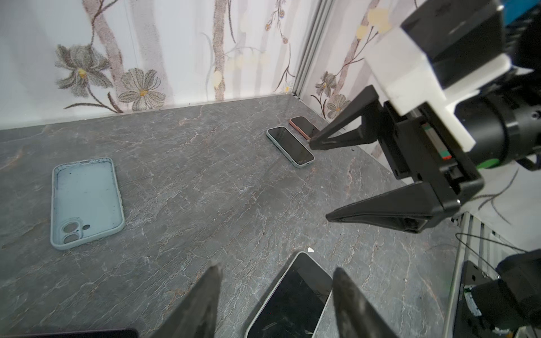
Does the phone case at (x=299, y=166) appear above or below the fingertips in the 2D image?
The phone case at (x=299, y=166) appears above the fingertips in the 2D image.
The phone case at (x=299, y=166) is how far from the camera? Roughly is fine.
About 489 mm from the camera.
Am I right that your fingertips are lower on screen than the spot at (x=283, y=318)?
No.
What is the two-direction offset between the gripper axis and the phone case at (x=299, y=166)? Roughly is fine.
Move 64 mm right and 130 mm down.
